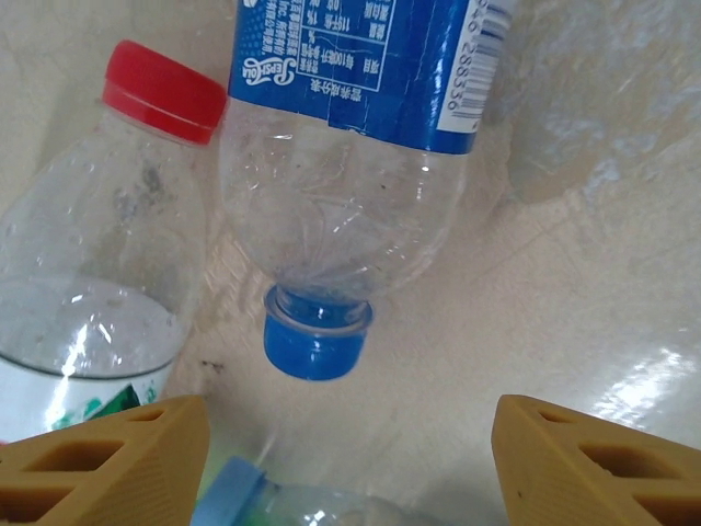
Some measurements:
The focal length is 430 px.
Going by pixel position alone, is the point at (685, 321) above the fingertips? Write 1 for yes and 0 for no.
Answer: 1.
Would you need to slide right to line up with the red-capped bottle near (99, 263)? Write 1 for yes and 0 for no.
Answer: 0
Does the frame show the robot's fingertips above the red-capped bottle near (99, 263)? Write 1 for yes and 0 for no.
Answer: 0.
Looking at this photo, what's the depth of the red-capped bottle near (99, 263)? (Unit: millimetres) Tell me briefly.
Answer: 124 millimeters, roughly.
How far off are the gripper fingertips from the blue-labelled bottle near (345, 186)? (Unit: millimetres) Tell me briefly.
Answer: Roughly 49 millimeters.
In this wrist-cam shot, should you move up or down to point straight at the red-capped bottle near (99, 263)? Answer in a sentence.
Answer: Move the hand up.
